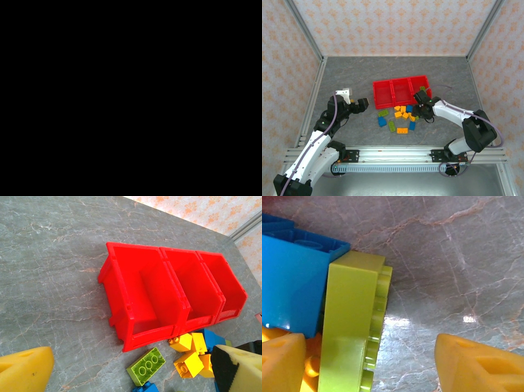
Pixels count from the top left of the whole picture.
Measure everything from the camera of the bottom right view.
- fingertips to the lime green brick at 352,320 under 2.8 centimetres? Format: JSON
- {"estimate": true}
